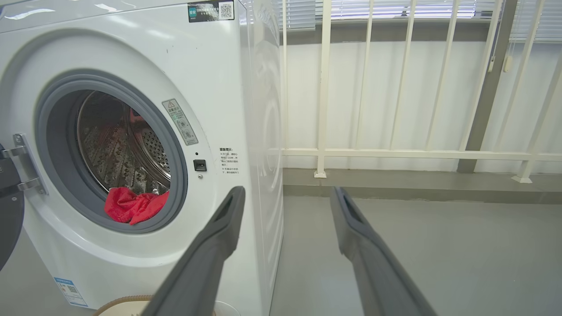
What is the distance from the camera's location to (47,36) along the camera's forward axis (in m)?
0.32

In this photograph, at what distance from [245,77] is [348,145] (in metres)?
1.06

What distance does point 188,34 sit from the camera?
287 millimetres

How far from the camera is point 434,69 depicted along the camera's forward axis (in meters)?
1.11

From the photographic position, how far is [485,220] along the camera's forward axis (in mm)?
884

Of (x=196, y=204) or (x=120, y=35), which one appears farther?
(x=196, y=204)

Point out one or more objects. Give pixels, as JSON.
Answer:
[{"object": "white railing", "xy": [325, 87]}]

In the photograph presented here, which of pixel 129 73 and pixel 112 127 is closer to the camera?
pixel 129 73

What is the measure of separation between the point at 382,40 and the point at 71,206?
137.8cm

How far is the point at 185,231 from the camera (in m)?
0.46

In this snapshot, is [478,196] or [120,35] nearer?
[120,35]

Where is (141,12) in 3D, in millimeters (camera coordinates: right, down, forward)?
(-187, -219, 280)

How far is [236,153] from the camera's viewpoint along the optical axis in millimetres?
352

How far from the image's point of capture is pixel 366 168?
1.32 meters

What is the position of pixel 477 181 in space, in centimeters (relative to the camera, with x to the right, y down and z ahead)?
(103.0, 3.2, 110.4)

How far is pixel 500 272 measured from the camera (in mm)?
634

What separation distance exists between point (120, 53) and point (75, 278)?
57.0 cm

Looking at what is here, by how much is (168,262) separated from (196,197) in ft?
0.62
